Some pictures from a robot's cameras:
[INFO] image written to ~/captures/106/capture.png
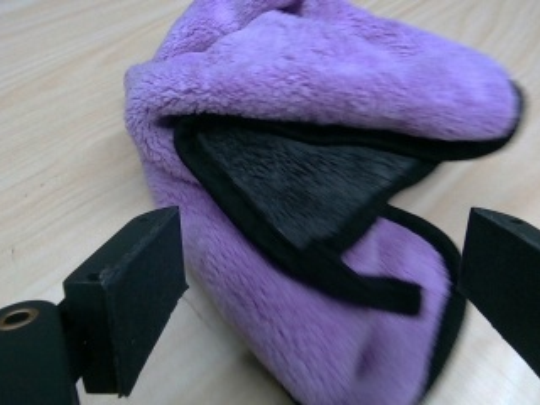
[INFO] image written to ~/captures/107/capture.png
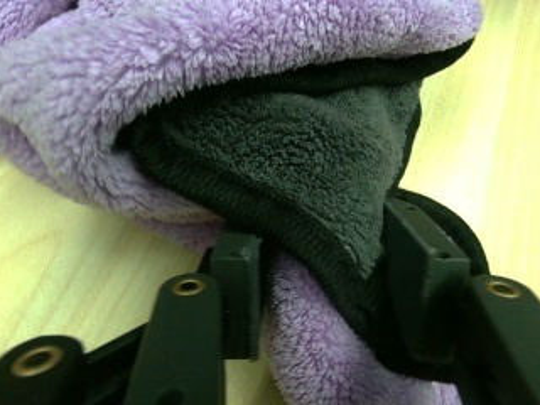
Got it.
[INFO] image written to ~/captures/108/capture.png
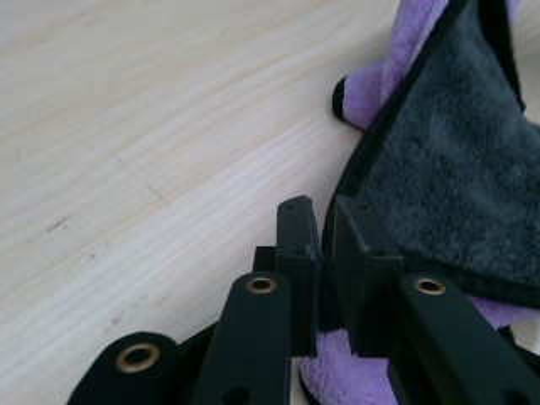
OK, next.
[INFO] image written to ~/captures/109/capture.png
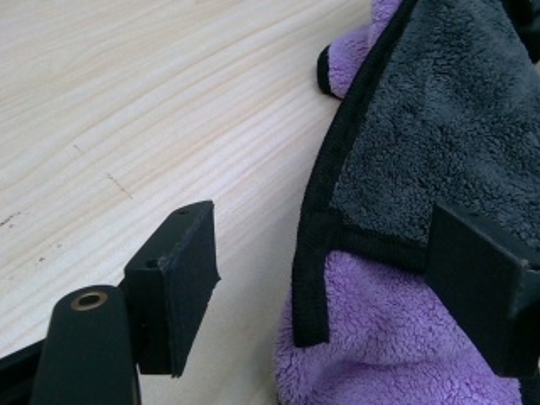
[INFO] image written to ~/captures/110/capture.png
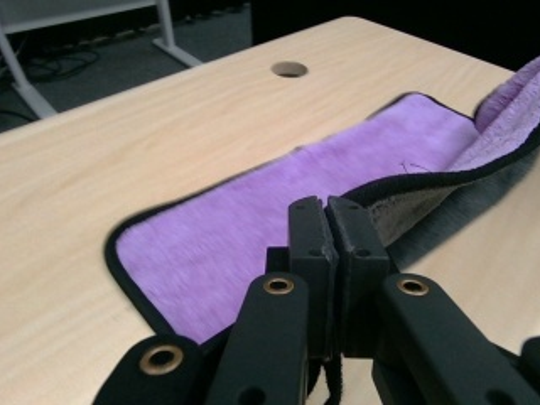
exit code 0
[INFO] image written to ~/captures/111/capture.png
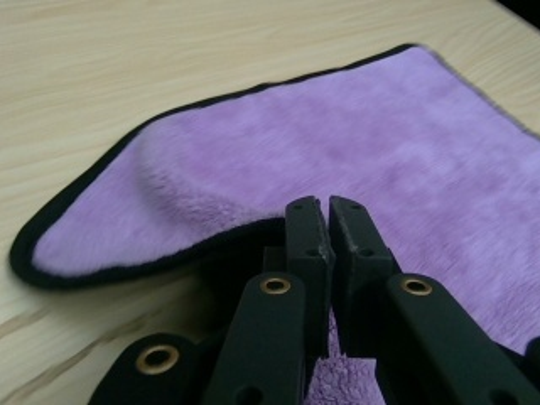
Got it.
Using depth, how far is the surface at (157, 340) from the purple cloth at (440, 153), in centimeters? Just about 26.1 cm.
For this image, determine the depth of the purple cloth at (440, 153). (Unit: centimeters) That's 26.9 cm.
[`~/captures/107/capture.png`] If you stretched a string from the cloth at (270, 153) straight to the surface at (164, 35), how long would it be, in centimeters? Approximately 3.0 cm.
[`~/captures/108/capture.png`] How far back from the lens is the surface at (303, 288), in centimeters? 7.7 cm or so.
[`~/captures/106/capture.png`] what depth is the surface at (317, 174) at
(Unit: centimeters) Maybe 12.6 cm.
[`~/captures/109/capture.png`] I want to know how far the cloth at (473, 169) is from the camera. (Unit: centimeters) It's about 13.1 cm away.
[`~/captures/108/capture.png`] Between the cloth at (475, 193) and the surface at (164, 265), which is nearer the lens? The cloth at (475, 193) is closest.
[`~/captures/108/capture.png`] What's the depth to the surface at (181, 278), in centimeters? About 16.8 cm.
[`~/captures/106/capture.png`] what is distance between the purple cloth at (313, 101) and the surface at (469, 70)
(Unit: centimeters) approx 5.9 cm
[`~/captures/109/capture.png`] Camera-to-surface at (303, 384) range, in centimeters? Its depth is about 11.4 cm.
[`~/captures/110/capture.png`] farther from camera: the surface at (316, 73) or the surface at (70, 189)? The surface at (316, 73) is further away.
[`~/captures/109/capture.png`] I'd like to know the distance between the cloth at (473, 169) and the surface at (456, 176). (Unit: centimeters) About 0.8 cm.
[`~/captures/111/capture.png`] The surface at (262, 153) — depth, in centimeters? Somewhere near 22.8 cm.
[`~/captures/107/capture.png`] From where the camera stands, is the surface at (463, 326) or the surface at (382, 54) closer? Should be the surface at (463, 326).
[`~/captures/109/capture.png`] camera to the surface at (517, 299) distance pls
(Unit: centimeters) The camera is 6.4 cm from the surface at (517, 299).
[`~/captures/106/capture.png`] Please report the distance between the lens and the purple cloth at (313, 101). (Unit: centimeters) Maybe 11.8 cm.
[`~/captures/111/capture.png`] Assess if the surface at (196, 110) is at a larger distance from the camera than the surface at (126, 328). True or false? True
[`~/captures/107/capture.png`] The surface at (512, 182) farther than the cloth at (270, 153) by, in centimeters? It's 6.3 cm farther away.
